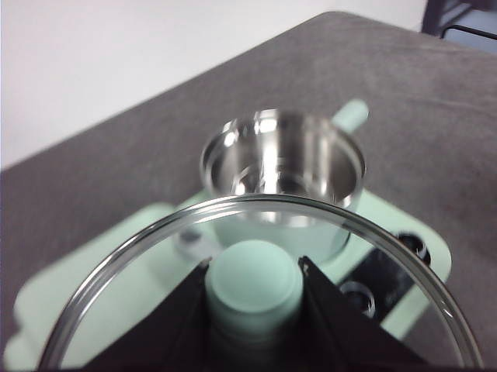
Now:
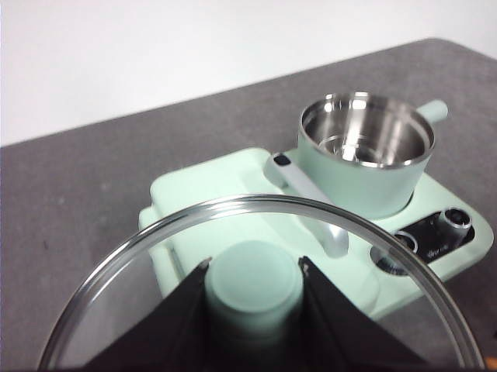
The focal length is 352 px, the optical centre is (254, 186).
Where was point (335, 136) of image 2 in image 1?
[249, 167]
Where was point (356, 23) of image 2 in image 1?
[247, 10]
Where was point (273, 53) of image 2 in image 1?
[159, 61]
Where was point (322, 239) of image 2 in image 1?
hidden
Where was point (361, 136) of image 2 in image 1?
[281, 160]
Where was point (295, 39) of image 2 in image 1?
[181, 40]
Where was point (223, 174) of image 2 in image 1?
hidden
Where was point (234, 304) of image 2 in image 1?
moved
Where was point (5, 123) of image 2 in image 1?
out of view
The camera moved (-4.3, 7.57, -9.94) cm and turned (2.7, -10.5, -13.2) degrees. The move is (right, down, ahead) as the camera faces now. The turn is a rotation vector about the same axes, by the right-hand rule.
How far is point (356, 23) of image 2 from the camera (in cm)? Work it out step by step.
Same point in image 1: (247, 10)
Lens distortion: small
Without the rotation = (247, 10) rotated by (-2.7, 10.5, 13.2) degrees = (350, 37)
Shift in y = 37 − 23 = 14 px
Pixels from centre = 37 − 186 = -149 px
Depth = (focal length × move down − pixels from centre × move ahead) / shift = (352 × 7.57 − (-149) × (-9.94)) / 14 = (2664.64 − 1481.06) / 14 = 1183.58 / 14 = 84.5 cm
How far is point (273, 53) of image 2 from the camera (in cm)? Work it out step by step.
Same point in image 1: (159, 61)
Lens distortion: small
Without the rotation = (159, 61) rotated by (-2.7, 10.5, 13.2) degrees = (254, 72)
Shift in x = 254 − 273 = -19 px
Pixels from centre = 254 − 254 = 0 px
Depth = (focal length × move right − pixels from centre × move ahead) / shift = (352 × (-4.3) − 0 × (-9.94)) / (-19) = (-1513.6 − 0) / (-19) = -1513.6 / (-19) = 79.7 cm
